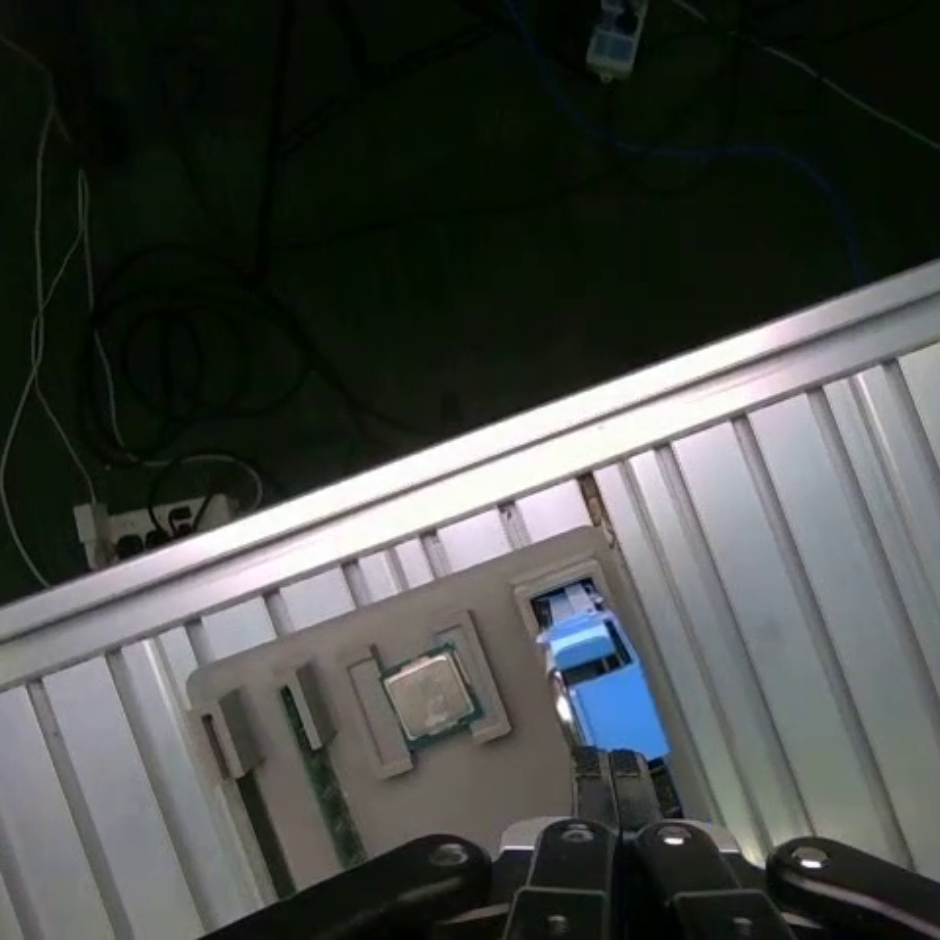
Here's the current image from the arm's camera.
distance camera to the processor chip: 35 centimetres
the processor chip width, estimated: 3 centimetres
